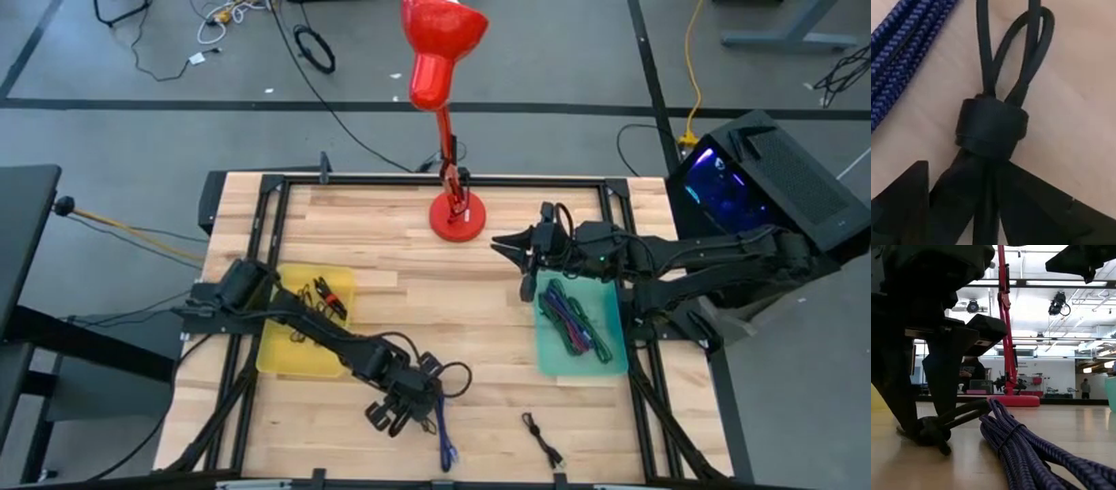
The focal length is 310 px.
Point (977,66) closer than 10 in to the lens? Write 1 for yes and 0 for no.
1
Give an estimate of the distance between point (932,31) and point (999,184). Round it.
2 in
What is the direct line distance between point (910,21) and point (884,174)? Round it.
2 in
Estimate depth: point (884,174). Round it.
4 in
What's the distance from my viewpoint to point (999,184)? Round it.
4 in
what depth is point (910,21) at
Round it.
4 in
